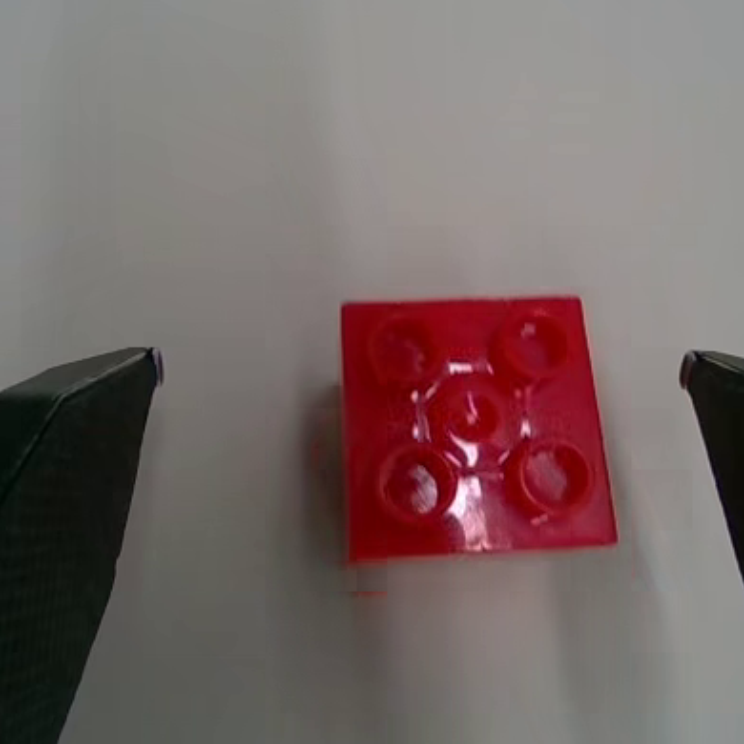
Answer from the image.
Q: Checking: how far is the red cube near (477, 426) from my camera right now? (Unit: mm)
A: Close to 96 millimetres.
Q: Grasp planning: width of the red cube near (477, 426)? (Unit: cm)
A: That'd be about 3.3 centimetres.
